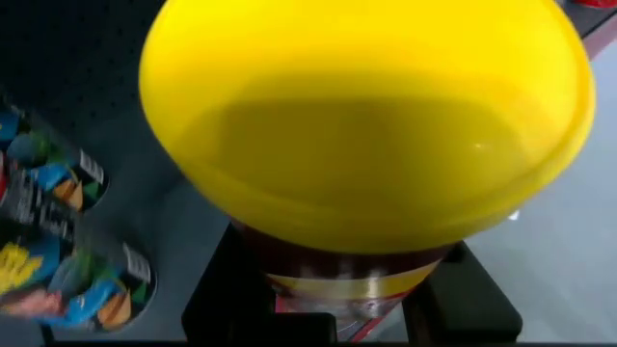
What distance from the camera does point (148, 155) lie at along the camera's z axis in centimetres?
35.0

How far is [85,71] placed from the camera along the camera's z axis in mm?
345

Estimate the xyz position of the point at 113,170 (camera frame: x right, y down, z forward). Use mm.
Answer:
(-217, -11, 339)

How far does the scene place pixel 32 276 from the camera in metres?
0.154

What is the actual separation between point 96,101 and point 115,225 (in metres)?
0.166

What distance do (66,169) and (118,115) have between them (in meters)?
0.136

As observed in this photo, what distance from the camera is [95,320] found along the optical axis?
0.211m

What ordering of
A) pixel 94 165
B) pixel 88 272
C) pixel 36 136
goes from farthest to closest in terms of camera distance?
pixel 94 165 → pixel 36 136 → pixel 88 272

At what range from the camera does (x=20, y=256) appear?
146mm

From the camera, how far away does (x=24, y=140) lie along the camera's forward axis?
0.788ft

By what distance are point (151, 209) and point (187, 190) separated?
0.125ft

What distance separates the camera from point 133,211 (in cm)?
30.7

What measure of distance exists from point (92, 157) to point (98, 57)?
0.113 m

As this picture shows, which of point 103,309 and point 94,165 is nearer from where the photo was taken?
point 103,309

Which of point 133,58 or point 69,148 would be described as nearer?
point 69,148

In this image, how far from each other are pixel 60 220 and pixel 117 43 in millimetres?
264

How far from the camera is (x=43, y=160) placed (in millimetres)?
255

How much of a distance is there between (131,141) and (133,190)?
75 millimetres

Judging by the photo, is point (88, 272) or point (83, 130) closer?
point (88, 272)

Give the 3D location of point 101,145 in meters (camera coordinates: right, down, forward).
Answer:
(-0.245, -0.041, 0.362)

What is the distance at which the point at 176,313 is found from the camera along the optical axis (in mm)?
250

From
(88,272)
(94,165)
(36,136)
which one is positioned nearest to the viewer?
(88,272)

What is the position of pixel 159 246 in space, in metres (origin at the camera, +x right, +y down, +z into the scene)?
(-0.139, 0.061, 0.285)
